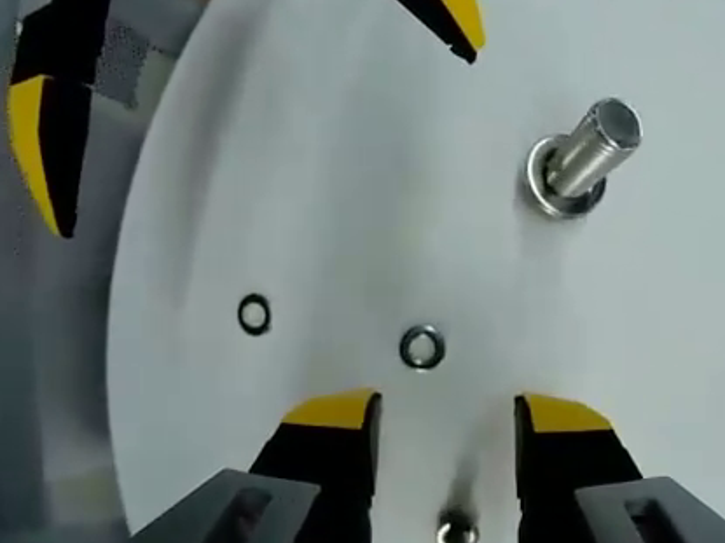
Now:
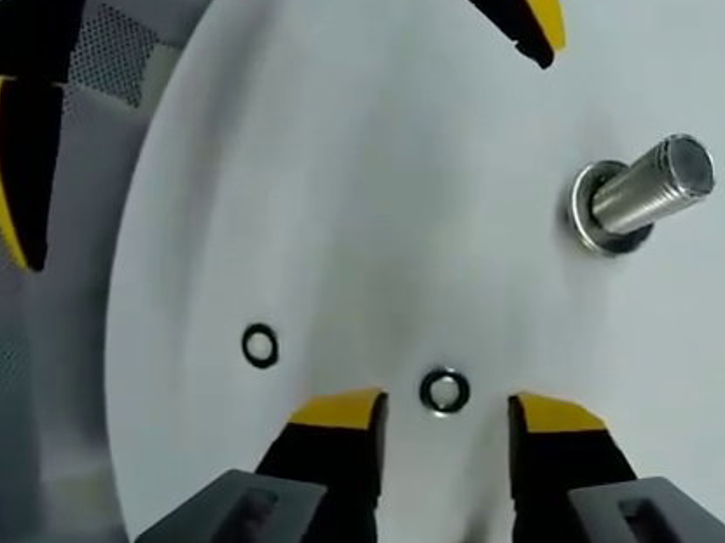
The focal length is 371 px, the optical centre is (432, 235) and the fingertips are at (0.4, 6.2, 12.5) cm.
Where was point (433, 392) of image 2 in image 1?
[411, 350]
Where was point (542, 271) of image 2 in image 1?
[505, 237]
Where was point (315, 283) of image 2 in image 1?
[303, 256]
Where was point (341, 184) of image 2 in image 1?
[322, 169]
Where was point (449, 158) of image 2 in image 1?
[416, 139]
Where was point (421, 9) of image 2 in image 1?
[389, 14]
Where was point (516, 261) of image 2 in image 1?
[480, 227]
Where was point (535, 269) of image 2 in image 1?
[498, 234]
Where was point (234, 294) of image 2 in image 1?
[230, 269]
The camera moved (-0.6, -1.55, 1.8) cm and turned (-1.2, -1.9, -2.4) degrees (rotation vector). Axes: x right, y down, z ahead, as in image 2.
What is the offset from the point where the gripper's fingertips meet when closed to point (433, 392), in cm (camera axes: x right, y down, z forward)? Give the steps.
Same point in image 1: (411, 350)
Lens distortion: too large to triangulate
Estimated depth: about 13.5 cm
Right of the camera: about 0.0 cm
Down from the camera: about 6.1 cm
From the fingertips = (right, down, depth) - fingertips = (0.0, 6.1, 13.5) - (0.4, 6.2, 12.5) = (-0.4, -0.1, 1.0) cm
Is that point where the fingertips would close? maybe
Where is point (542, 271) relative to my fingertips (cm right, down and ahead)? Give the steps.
Same point in image 1: (505, 237)
Lens distortion: small
Corrected for the turn = (505, 237) rotated by (1.2, 1.9, 2.4) degrees = (518, 233)
Disparity in y = 233 - 271 = -38 px
Pixels from centre = 233 - 235 = -2 px
Depth = (focal length * move down - pixels from centre * move ahead) / disparity = (371 * (-1.55) - (-2) * 1.8) / (-38) = (-575.05 - (-3.6)) / (-38) = -571.45 / (-38) = 15.0 cm
Right of the camera: about 4.6 cm
Down from the camera: about 1.5 cm
From the fingertips = (right, down, depth) - fingertips = (4.6, 1.5, 15.0) - (0.4, 6.2, 12.5) = (4.2, -4.7, 2.5) cm
Is that point where the fingertips would close? no
